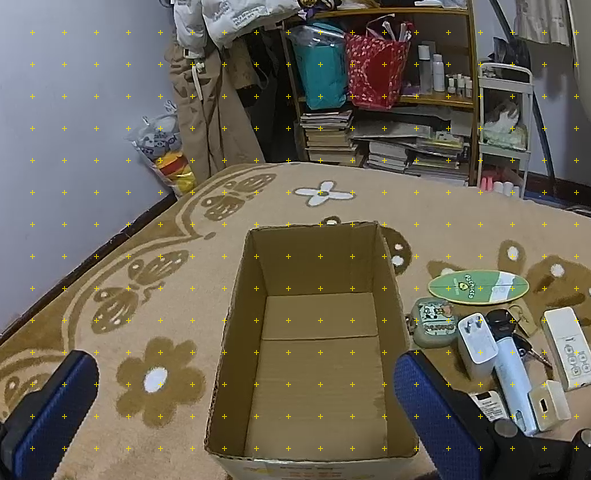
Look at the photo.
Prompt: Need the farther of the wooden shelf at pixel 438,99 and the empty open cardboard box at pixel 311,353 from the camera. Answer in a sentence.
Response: Out of the wooden shelf at pixel 438,99 and the empty open cardboard box at pixel 311,353, the one further from the camera is the wooden shelf.

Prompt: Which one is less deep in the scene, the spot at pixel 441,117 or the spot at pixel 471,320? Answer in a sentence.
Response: Out of the spot at pixel 441,117 and the spot at pixel 471,320, closest to the camera is the spot at pixel 471,320.

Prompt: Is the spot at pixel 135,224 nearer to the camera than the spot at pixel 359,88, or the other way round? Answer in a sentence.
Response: Depth-wise, of the spot at pixel 359,88 and the spot at pixel 135,224, the nearer is the spot at pixel 359,88.

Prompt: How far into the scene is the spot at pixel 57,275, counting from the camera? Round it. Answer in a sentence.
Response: Along the camera's viewing axis, the spot at pixel 57,275 is 1.11 metres out.

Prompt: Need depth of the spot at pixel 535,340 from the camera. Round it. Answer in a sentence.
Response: The z-distance from the camera to the spot at pixel 535,340 is 0.34 metres.

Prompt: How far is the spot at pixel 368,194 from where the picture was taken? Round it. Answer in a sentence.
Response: In camera coordinates, the spot at pixel 368,194 has a depth of 0.62 metres.

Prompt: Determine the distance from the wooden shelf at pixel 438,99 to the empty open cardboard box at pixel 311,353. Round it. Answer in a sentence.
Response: The straight-line distance between the wooden shelf at pixel 438,99 and the empty open cardboard box at pixel 311,353 is 1.05 metres.

